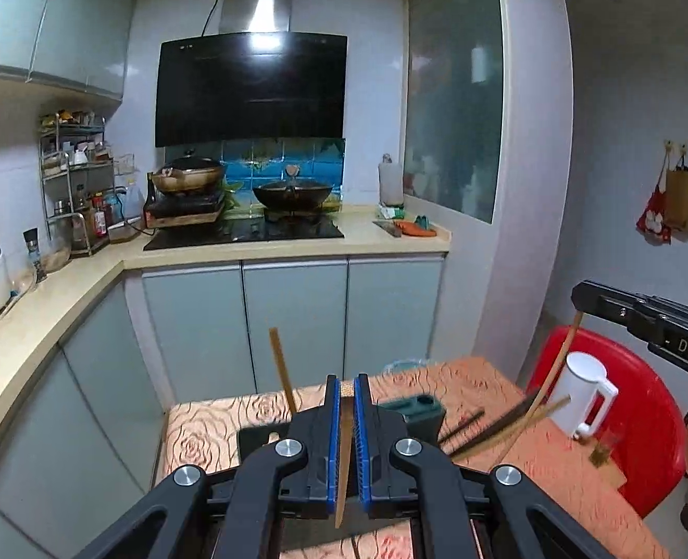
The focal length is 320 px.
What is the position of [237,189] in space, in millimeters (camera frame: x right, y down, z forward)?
(-505, -436, 1435)

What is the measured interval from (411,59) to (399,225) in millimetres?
900

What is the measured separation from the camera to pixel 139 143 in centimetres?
121.4

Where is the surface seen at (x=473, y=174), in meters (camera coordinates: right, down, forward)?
(0.437, -0.365, 0.993)

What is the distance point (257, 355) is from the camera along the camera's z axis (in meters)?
1.163

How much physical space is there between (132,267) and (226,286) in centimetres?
34.5

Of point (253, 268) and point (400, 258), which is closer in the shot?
point (253, 268)

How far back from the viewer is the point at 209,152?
1.328 metres

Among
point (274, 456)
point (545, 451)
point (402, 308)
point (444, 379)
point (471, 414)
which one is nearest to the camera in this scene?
point (274, 456)

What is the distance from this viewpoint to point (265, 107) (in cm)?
122.1

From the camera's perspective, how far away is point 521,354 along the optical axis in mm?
1118

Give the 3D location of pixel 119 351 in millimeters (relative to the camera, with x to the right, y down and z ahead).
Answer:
(-739, 221, 848)

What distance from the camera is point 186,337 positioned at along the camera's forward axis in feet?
3.496

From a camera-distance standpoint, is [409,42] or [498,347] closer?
[498,347]

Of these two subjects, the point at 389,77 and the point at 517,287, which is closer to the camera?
the point at 517,287

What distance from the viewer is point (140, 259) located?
91.8 centimetres

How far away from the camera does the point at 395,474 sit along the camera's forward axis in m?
0.069

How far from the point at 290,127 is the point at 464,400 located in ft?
4.111

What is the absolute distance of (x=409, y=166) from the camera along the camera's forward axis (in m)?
1.501

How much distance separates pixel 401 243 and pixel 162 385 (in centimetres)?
109.7

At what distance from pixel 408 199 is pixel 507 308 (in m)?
0.744

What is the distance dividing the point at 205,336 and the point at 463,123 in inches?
47.65

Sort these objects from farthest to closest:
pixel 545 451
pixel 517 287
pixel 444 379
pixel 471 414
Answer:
1. pixel 517 287
2. pixel 444 379
3. pixel 471 414
4. pixel 545 451
